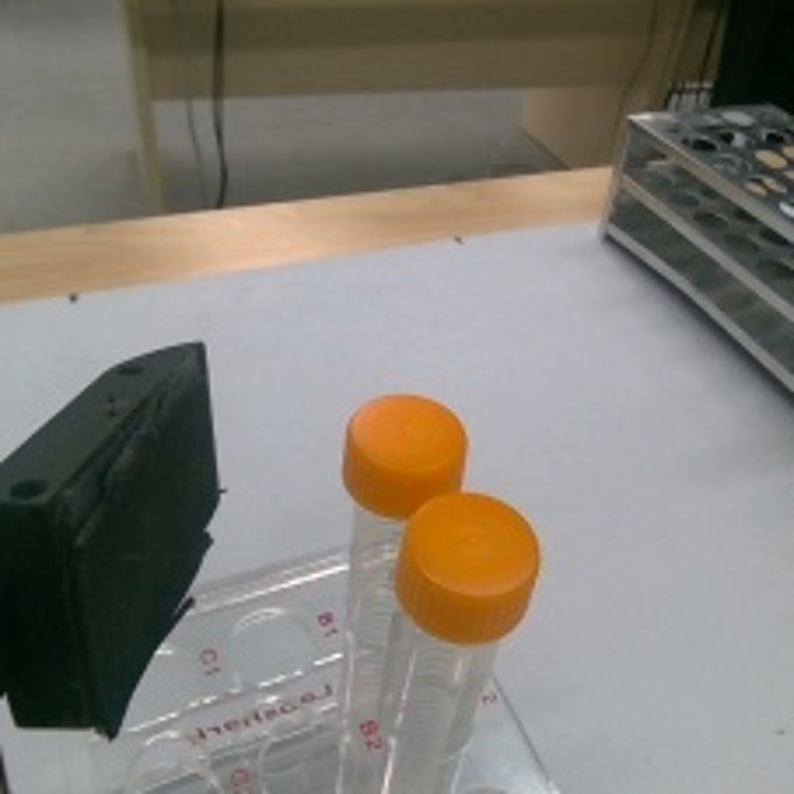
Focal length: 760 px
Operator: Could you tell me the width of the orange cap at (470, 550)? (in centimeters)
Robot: Looks like 2.0 cm.
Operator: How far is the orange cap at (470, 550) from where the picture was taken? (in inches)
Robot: Somewhere near 4.4 in.
